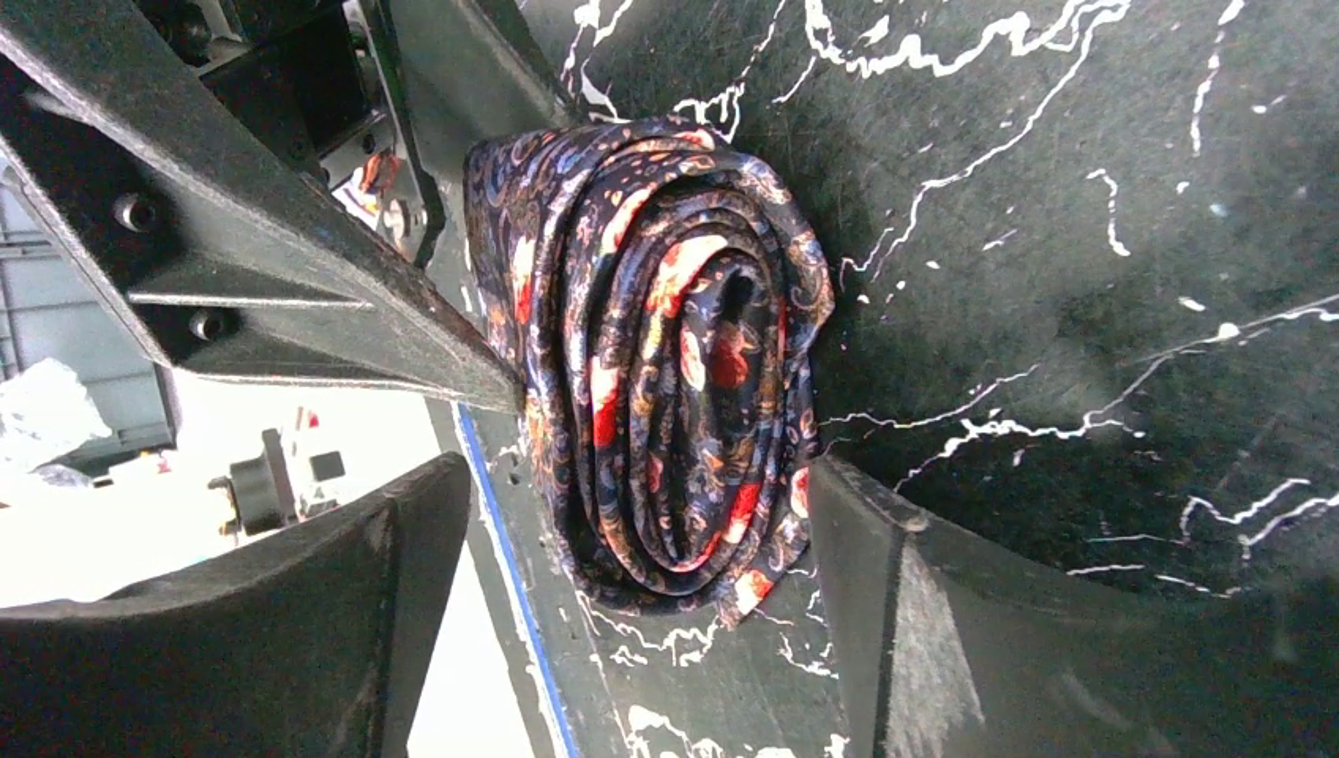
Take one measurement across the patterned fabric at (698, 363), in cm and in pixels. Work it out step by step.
Physical size ≈ 6.1 cm
Endpoints: (527, 402), (813, 337)
Size in the image = √((813 − 527)² + (402 − 337)²) = 293 px
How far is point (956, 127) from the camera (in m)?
0.114
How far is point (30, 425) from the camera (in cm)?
170.1
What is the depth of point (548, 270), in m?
0.134
